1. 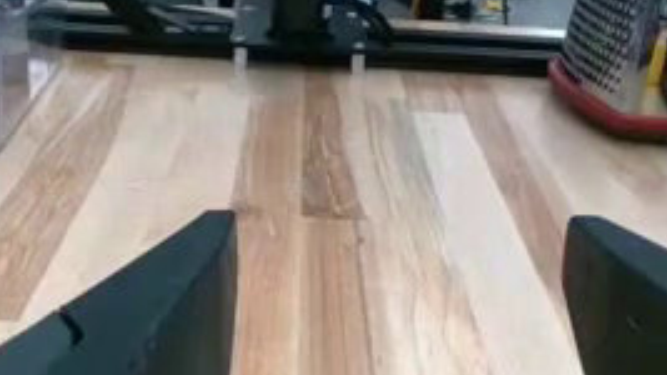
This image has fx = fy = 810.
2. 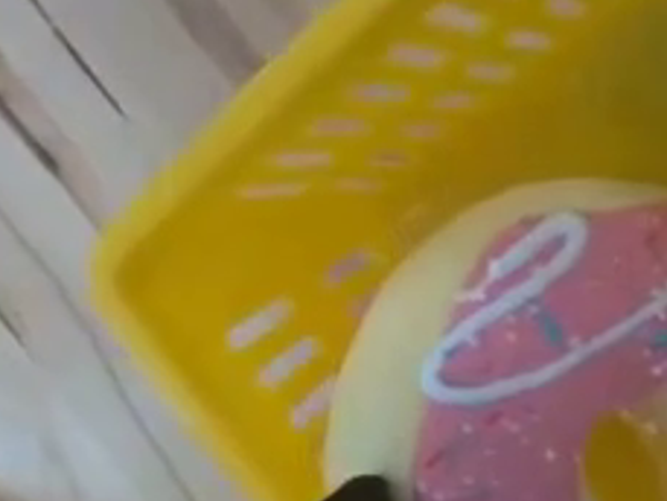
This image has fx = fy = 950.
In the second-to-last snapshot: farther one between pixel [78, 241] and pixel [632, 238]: pixel [78, 241]
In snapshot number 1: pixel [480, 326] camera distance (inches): 16.1
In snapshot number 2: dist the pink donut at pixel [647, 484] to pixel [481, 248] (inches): 1.3
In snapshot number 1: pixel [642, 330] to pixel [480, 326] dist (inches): 13.0
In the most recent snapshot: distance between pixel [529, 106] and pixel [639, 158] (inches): 0.8
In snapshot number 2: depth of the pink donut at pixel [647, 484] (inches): 3.9
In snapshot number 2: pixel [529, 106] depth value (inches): 5.9
